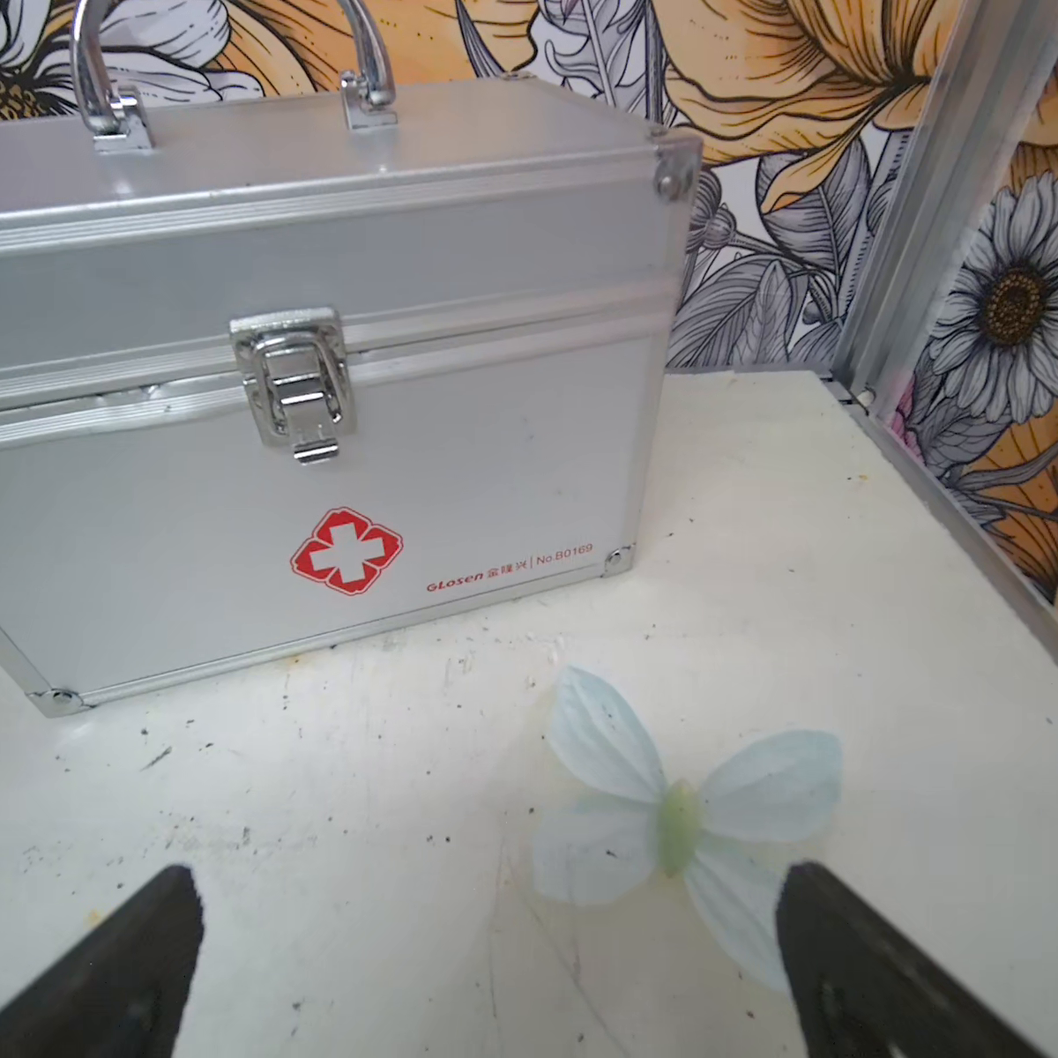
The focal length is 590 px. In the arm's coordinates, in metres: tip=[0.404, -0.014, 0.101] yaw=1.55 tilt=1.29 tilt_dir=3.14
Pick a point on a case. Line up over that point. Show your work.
Case: pixel (220, 376)
Going straight down, the gripper lands at: (498, 1041)
Gap right in the image ~ -0.075 m
Gap up in the image ~ 0.123 m
Image right, in the arm's axes = (cos(yaw), sin(yaw)) = (cos(1.55), sin(1.55)) = (0.021, 1.000)
Image up, in the arm's axes = (-sin(yaw), cos(yaw)) = (-1.000, 0.021)
Move = gap right * image right + gap up * image up = -0.075 * (0.021, 1.000) + 0.123 * (-1.000, 0.021) = (-0.125, -0.072) m
New position = tip + move = (0.404, -0.014) + (-0.125, -0.072) = (0.279, -0.086) m
Length of the move = sqrt((-0.125)**2 + (-0.072)**2) = 0.144 m
Lined up before the move (within 0.02 m)? 0.144 >= 0.02, so no
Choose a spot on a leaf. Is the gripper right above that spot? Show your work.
Leaf: pixel (815, 226)
Going straight down, the gripper lands at: (498, 1041)
Gap right in the image ~ 0.219 m
Gap up in the image ~ 0.393 m
Image right, in the arm's axes = (cos(yaw), sin(yaw)) = (cos(1.55), sin(1.55)) = (0.021, 1.000)
Image up, in the arm's axes = (-sin(yaw), cos(yaw)) = (-1.000, 0.021)
Move = gap right * image right + gap up * image up = 0.219 * (0.021, 1.000) + 0.393 * (-1.000, 0.021) = (-0.388, 0.227) m
New position = tip + move = (0.404, -0.014) + (-0.388, 0.227) = (0.016, 0.213) m
Length of the move = sqrt((-0.388)**2 + 0.227**2) = 0.450 m
Lined up (within 0.02 m)? 0.450 >= 0.02, so no
